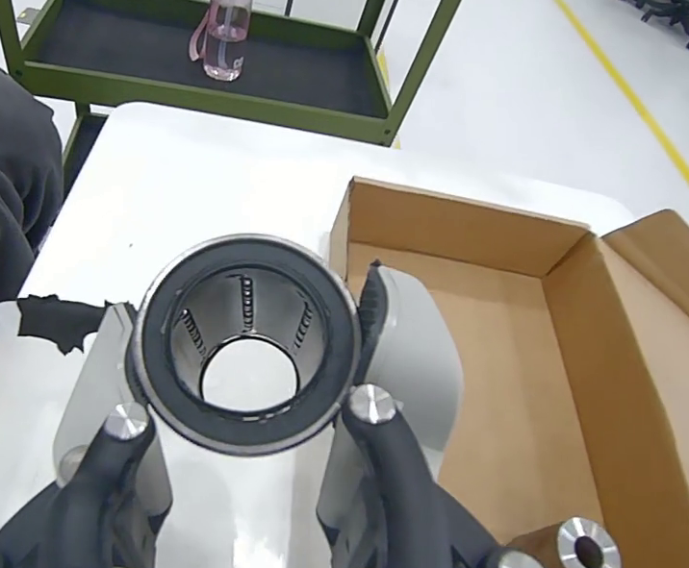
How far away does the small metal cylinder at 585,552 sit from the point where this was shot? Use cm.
27.4 cm

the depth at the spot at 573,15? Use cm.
305.4 cm

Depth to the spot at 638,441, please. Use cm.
33.1 cm

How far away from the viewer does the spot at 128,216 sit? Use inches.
15.1 in

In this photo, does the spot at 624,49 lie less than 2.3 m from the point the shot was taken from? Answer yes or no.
no

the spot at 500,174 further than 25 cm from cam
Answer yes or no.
yes

